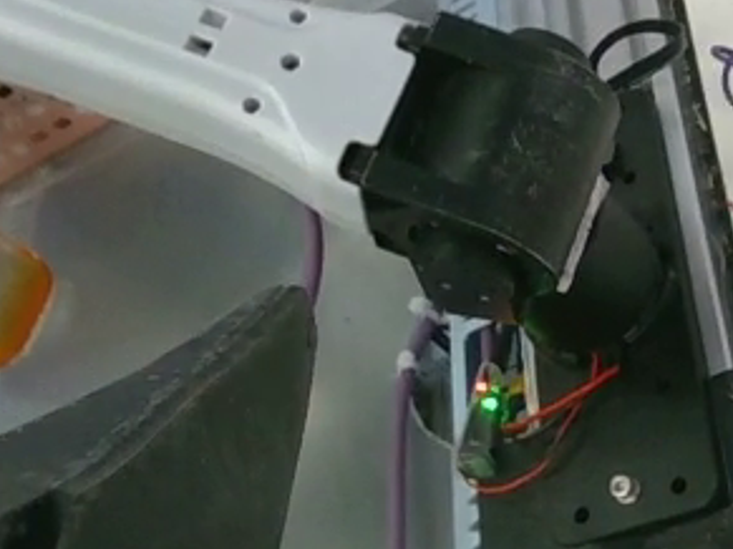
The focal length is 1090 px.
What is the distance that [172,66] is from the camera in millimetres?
354

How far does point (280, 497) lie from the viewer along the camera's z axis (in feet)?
0.46

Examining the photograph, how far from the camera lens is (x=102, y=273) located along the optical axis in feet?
2.31

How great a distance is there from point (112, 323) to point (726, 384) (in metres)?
0.39

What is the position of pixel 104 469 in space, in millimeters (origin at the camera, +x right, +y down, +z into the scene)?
(-20, 15, 91)

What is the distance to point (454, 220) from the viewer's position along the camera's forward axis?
0.33 meters

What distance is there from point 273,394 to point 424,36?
23.2cm

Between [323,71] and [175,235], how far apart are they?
0.34 metres

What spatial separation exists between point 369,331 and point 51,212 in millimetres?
332

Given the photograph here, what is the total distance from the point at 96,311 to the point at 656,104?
0.37 m

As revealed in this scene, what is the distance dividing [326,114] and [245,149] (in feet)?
0.10

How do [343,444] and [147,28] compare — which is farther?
[343,444]

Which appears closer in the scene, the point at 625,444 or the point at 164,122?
the point at 164,122

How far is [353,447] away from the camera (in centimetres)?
50.4

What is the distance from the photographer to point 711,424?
1.264 ft

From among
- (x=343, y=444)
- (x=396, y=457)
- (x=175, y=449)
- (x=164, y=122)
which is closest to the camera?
(x=175, y=449)

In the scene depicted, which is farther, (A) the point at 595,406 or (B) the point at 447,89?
(A) the point at 595,406

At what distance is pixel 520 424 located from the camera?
0.44 m

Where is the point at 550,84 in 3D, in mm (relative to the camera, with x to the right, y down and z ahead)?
(58, -60, 335)

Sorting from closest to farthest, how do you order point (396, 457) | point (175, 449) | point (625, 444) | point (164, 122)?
point (175, 449), point (164, 122), point (625, 444), point (396, 457)

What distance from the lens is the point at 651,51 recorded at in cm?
49.2

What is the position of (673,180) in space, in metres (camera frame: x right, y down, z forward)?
(0.130, -0.040, 0.446)

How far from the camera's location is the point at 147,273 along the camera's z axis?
67.2cm
